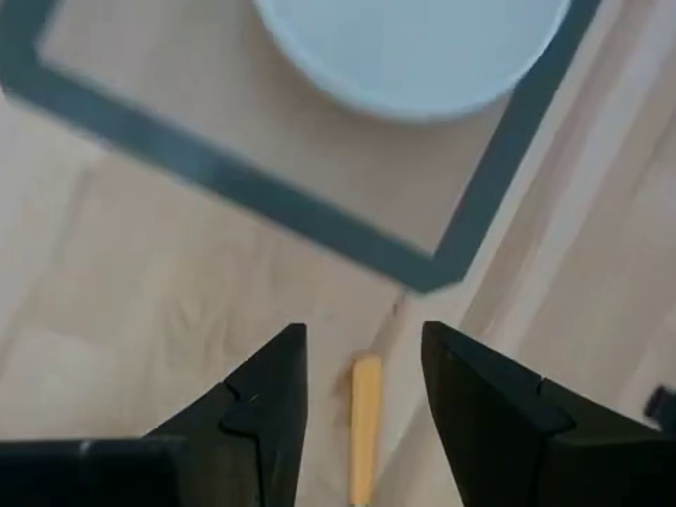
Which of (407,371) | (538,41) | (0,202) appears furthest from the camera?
(407,371)

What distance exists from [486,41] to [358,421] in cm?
22.7

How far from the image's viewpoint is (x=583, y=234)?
0.305 meters

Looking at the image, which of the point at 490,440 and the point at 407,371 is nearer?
the point at 490,440

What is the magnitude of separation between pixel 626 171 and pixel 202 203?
271mm

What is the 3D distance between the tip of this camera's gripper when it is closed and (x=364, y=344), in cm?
17.5

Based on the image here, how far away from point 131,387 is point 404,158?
0.676 ft

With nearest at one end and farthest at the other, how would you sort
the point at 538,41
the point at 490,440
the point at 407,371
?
the point at 490,440, the point at 538,41, the point at 407,371

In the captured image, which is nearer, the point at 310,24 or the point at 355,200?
the point at 310,24

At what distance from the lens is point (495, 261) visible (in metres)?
0.293

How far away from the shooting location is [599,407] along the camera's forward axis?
6.6 centimetres

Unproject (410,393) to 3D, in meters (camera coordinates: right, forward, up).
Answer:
(0.046, 0.292, -0.090)

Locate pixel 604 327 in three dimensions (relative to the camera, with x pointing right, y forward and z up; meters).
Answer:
(0.183, 0.318, -0.051)

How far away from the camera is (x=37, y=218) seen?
9.10 inches

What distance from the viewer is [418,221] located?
0.911 ft

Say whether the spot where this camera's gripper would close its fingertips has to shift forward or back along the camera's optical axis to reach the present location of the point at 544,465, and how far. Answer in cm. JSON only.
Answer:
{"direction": "back", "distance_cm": 5.0}

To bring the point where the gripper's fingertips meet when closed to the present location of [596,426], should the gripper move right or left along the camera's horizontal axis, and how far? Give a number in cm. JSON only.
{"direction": "right", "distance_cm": 2.9}

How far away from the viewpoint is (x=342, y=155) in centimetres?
26.3

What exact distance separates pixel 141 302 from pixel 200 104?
11.3 centimetres

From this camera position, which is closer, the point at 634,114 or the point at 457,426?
the point at 457,426

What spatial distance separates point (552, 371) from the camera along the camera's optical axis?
0.314 m

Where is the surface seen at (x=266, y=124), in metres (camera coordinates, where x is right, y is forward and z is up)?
(-0.040, 0.251, 0.071)

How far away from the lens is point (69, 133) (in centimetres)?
22.9

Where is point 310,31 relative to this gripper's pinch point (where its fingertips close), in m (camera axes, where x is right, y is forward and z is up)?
(-0.018, 0.089, 0.117)

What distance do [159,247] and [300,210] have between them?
8.1 centimetres

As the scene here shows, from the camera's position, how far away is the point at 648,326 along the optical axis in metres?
0.326

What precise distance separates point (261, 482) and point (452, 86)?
0.661ft
